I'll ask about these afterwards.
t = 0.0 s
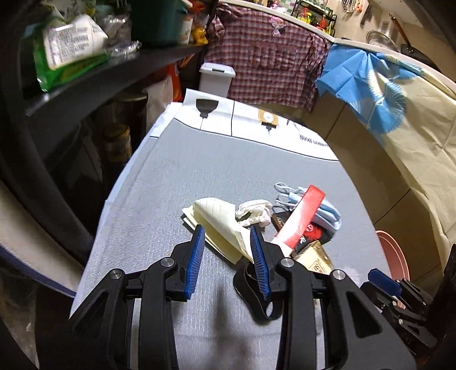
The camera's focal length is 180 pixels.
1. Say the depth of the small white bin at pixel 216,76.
794 mm.
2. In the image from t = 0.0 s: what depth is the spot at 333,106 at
838 mm.
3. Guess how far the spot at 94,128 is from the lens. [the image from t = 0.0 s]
304 mm.
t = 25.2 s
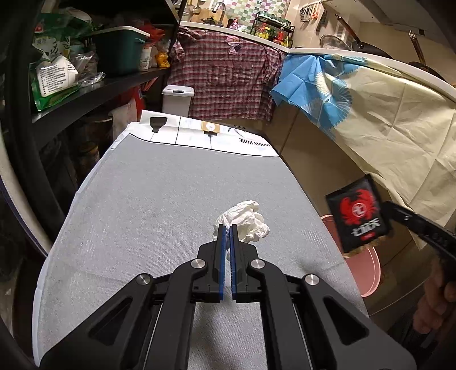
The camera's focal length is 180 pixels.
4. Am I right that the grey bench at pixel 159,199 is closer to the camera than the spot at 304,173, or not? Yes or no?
Yes.
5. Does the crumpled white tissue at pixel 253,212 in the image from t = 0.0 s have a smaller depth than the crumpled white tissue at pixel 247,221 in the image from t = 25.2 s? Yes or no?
No.
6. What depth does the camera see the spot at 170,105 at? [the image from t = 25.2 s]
930 mm.
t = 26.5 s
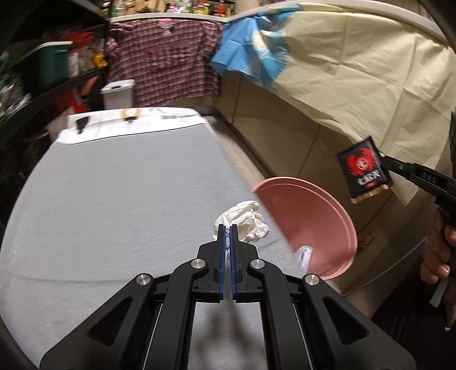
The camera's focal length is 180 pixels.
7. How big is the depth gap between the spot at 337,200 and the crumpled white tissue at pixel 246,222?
315 mm.
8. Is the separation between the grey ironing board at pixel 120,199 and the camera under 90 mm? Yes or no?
No.
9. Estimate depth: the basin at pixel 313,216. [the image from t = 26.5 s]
409 mm.
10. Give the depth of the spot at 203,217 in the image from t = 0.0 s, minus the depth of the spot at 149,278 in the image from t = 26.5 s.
127 mm.
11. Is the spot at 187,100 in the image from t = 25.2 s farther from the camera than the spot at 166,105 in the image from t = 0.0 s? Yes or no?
Yes.
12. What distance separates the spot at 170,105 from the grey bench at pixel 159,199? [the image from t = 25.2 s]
858 mm.
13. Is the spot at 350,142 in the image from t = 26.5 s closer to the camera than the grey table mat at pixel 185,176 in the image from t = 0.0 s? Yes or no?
No.
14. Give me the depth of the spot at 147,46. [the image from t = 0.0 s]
286 mm.
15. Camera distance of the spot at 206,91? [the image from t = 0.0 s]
869 mm.
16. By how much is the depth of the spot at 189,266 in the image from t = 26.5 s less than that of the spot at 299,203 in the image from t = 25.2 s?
275 mm.
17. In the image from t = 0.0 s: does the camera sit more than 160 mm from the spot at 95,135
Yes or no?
Yes.
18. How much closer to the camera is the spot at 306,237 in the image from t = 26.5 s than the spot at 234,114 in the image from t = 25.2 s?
809 mm.
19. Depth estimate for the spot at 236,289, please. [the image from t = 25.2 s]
64 mm.
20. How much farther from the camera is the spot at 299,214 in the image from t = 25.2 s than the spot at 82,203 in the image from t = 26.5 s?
124 mm.
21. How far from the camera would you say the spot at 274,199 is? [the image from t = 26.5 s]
411 mm.
